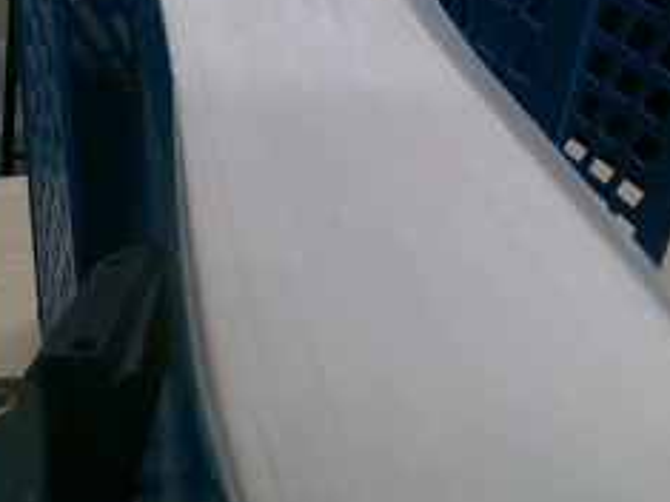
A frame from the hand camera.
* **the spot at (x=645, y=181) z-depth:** 29.3 centimeters
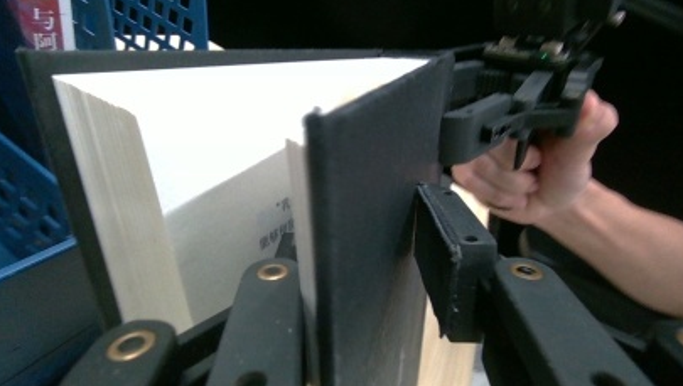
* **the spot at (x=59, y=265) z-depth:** 14.1 centimeters
